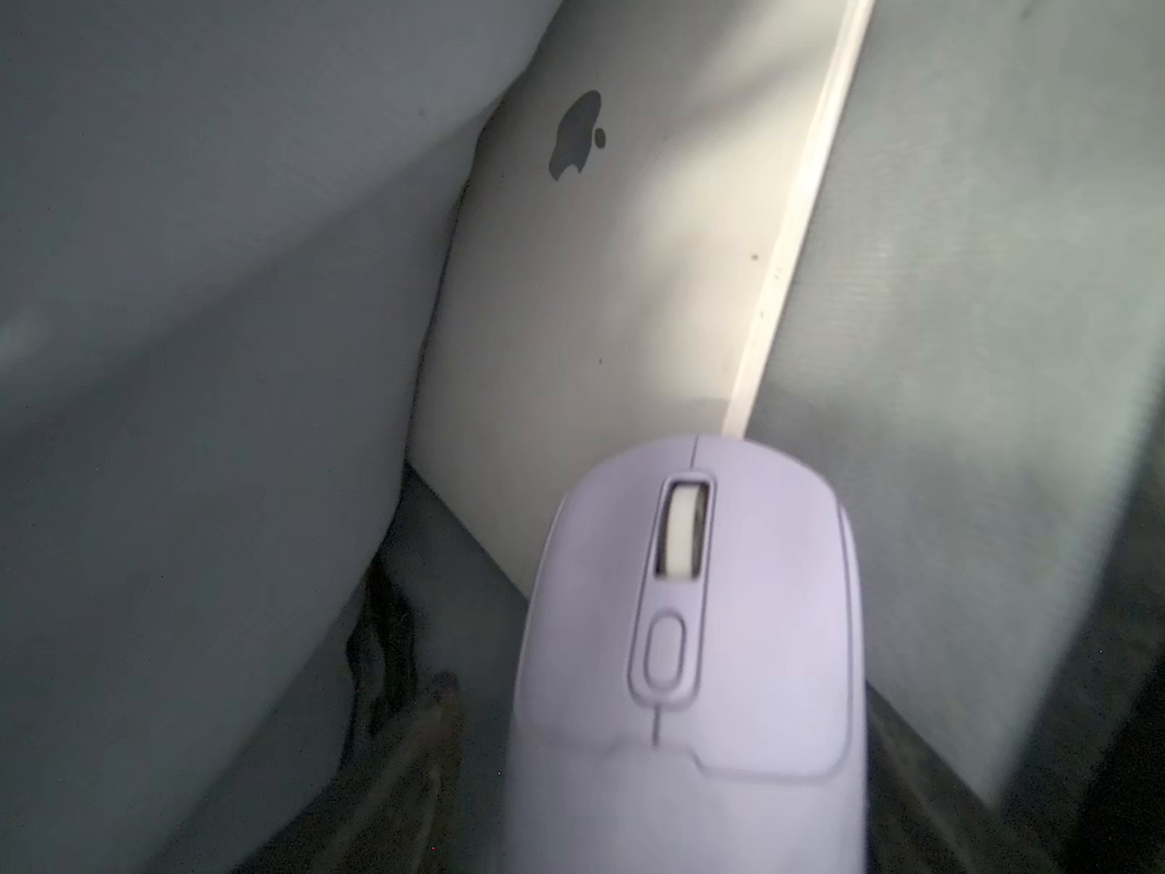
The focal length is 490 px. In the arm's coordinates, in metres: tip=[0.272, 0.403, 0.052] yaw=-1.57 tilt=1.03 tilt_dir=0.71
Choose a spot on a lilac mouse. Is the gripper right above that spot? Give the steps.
Lilac mouse: at (697, 659)
Where the gripper would land: (640, 711)
Offset right in the image ≈ 0.025 m
Offset up in the image ≈ 0.013 m
Image right, in the arm's axes = (cos(yaw), sin(yaw)) = (cos(-1.57), sin(-1.57)) = (0.001, -1.000)
Image up, in the arm's axes = (-sin(yaw), cos(yaw)) = (1.000, 0.001)
Move = offset right · image right + offset up · image up = 0.025 · (0.001, -1.000) + 0.013 · (1.000, 0.001) = (0.013, -0.025) m
Target = tip + move = (0.272, 0.403) + (0.013, -0.025) = (0.285, 0.378) m
Length of the move = √(0.013² + (-0.025)²) = 0.028 m
Lined up (within 0.02 m)? 0.028 ≥ 0.02, so no
